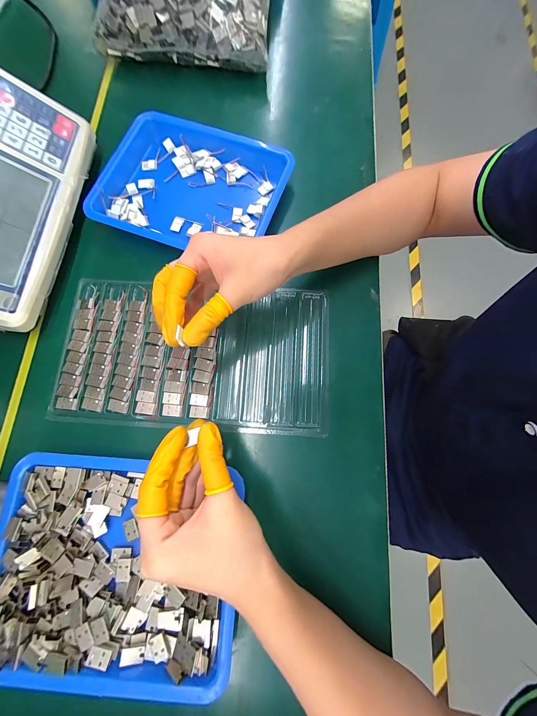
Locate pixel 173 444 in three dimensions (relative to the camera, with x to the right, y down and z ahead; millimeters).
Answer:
(-67, 61, 185)

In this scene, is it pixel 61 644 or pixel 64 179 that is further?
pixel 64 179

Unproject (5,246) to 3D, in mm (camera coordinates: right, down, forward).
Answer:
(-267, -113, 265)

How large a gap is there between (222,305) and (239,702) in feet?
1.22

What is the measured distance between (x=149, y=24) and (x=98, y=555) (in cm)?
62.1

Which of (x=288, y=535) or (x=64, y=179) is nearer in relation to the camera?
(x=288, y=535)

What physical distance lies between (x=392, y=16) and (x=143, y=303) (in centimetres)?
222.0

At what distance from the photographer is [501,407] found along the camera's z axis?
22.3cm

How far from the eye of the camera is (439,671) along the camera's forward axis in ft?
2.87

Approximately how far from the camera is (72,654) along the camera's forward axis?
21.1 centimetres

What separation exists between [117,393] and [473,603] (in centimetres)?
119.5

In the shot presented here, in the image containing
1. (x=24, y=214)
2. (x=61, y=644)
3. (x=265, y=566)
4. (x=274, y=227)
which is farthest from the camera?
(x=274, y=227)

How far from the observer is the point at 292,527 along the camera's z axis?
0.837 feet

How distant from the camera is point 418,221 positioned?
0.29m

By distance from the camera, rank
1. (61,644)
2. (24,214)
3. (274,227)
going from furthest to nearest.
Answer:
(274,227)
(24,214)
(61,644)

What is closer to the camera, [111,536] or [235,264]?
[235,264]

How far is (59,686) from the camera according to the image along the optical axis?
20.5 centimetres

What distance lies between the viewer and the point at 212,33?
33.5 centimetres

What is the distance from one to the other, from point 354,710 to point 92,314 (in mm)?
401

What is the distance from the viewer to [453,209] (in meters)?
0.28

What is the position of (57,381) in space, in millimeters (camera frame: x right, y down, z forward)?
(-225, 25, 279)

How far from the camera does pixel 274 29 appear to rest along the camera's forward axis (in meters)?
0.41

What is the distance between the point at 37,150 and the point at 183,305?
10.89 inches
